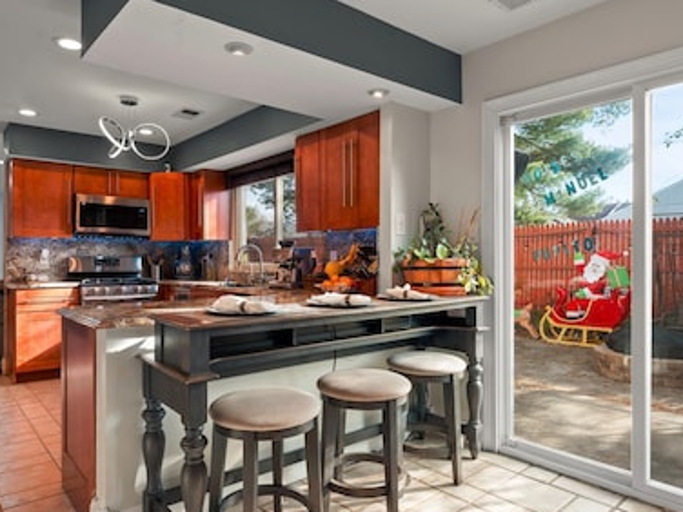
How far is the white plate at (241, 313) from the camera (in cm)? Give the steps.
Opposite edges: (207, 312), (275, 313)
True size ≈ 27.7 cm
Size in the image = √((275 - 207)² + (313 - 312)²) = 68 px
Focal length ≈ 490 px
Distance = focal length · true size / size in the image = 490 · 27.7 / 68 = 199.6 cm
